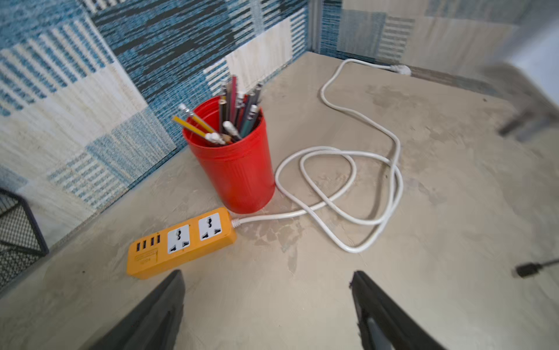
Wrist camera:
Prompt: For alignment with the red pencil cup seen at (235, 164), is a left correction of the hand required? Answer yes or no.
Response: Yes

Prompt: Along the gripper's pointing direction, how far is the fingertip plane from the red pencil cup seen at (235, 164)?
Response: Something like 6.2in.

